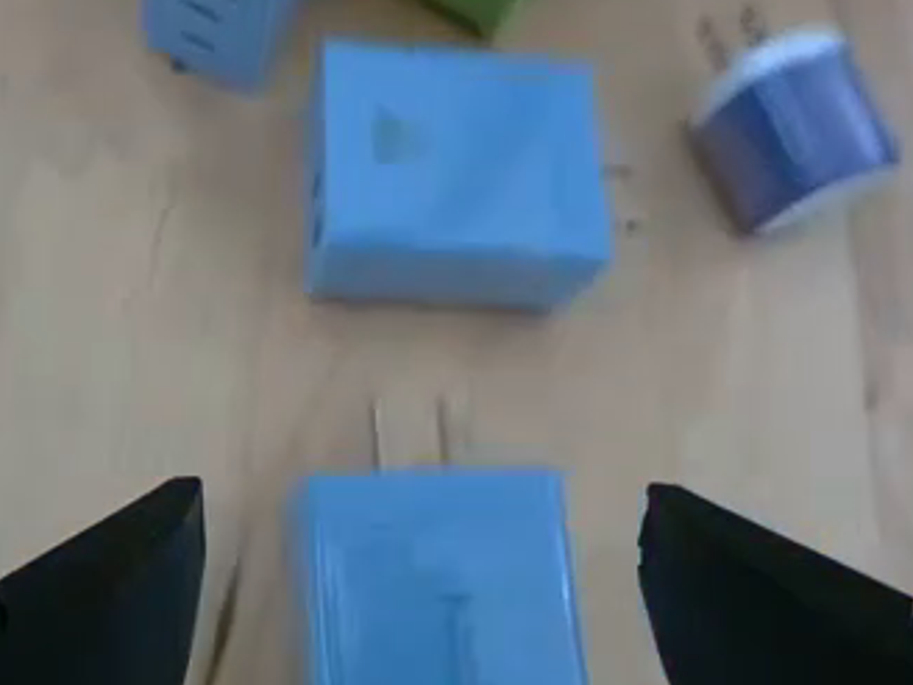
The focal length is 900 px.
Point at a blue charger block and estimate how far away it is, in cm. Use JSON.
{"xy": [446, 658], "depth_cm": 14.0}
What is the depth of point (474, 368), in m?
0.187
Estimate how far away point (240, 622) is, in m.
0.162
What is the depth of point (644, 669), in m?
0.174
